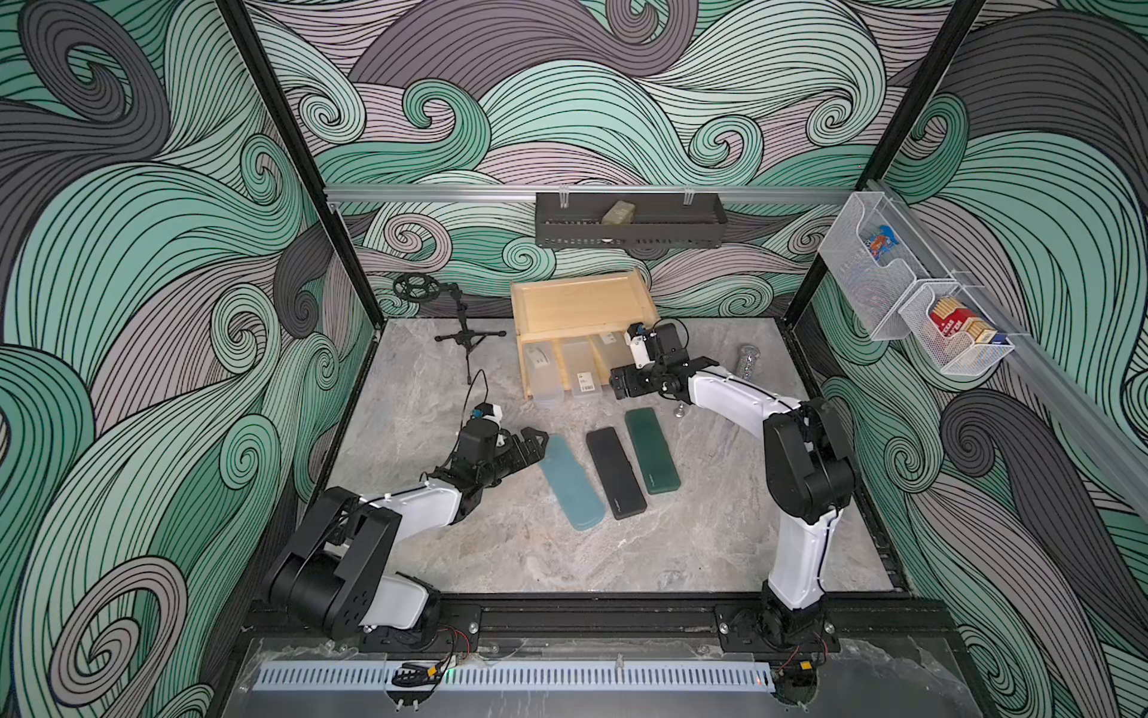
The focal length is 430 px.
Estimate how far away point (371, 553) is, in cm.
44.3
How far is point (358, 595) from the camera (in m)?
0.438
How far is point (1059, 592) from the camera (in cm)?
60.2
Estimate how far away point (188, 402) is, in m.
0.650
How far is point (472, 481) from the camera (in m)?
0.715
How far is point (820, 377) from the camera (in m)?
1.143
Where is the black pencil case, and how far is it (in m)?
(626, 496), 0.891 m
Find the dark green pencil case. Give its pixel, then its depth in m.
(658, 465), 0.947 m
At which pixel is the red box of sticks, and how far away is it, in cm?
(950, 316), 67.5 cm
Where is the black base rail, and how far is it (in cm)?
(866, 624), 76.1 cm
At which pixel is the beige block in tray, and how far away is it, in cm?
(620, 212), 92.8 cm
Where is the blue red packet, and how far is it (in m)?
(881, 243), 0.852 m
